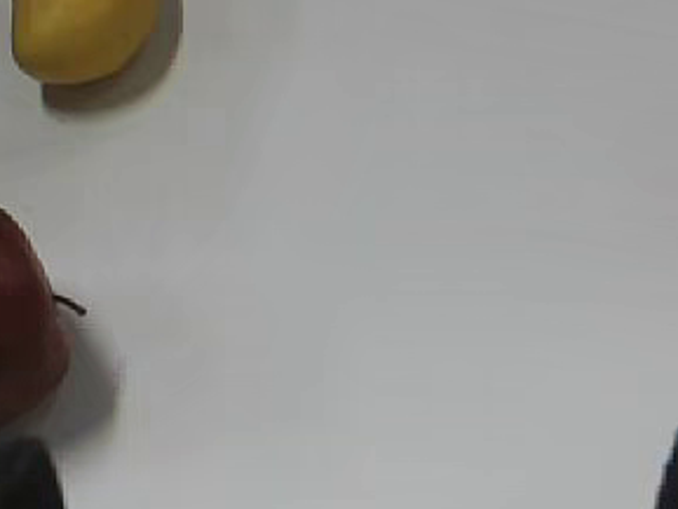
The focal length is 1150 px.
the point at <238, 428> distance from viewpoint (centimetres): 37.8
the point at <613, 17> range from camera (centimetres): 50.8
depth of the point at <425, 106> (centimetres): 47.3
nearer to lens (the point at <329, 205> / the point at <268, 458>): point at <268, 458>
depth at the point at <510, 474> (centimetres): 36.7
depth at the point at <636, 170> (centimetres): 45.2
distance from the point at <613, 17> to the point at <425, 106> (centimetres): 10.2
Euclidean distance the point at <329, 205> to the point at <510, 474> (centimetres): 12.9
